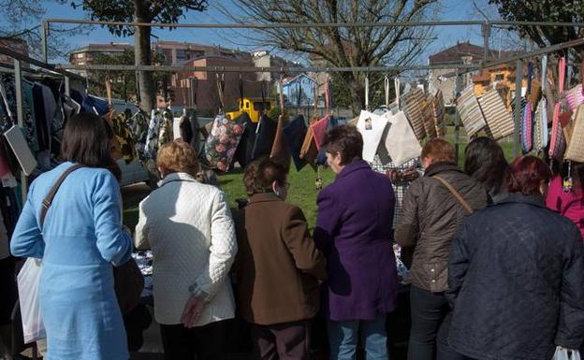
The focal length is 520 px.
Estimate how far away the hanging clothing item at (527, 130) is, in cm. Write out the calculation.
Endpoints: (527, 101), (526, 152)
True size ≈ 37.7 cm
Size in the image = sqrt((527 - 526)^2 + (152 - 101)^2) = 51 px
Distance = focal length * true size / size in the image = 520 * 37.7 / 51 = 384.4 cm
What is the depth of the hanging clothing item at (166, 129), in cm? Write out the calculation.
Endpoints: (167, 108), (164, 144)
True size ≈ 31.0 cm
Size in the image = sqrt((167 - 164)^2 + (144 - 108)^2) = 36 px
Distance = focal length * true size / size in the image = 520 * 31.0 / 36 = 447.8 cm
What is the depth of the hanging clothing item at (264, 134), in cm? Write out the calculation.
Endpoints: (265, 115), (257, 159)
True size ≈ 36.1 cm
Size in the image = sqrt((265 - 257)^2 + (159 - 115)^2) = 45 px
Distance = focal length * true size / size in the image = 520 * 36.1 / 45 = 417.2 cm
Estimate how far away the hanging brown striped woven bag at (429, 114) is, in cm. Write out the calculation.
Endpoints: (426, 95), (430, 138)
True size ≈ 36.7 cm
Size in the image = sqrt((430 - 426)^2 + (138 - 95)^2) = 43 px
Distance = focal length * true size / size in the image = 520 * 36.7 / 43 = 443.8 cm
